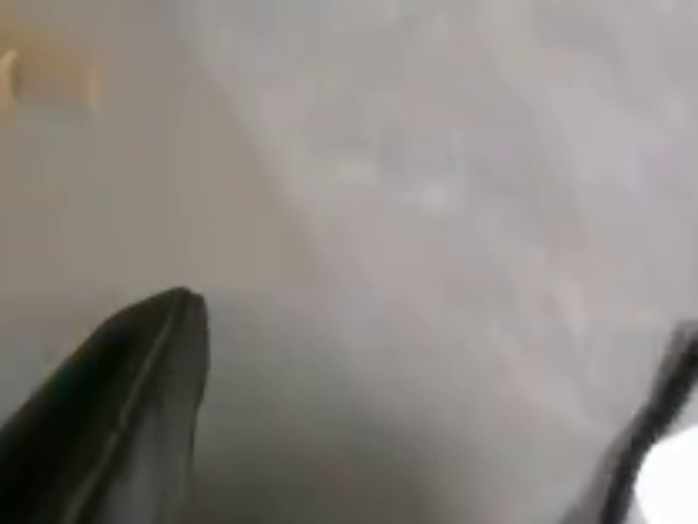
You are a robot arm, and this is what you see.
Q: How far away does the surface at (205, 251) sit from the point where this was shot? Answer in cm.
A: Around 83.2 cm.
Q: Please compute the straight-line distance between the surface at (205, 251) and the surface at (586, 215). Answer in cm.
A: Around 28.0 cm.
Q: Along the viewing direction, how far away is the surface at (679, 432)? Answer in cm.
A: Around 76.9 cm.
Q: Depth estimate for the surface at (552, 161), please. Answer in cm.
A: Around 80.1 cm.
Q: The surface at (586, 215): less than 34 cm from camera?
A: No.
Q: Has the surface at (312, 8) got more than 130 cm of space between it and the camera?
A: No.
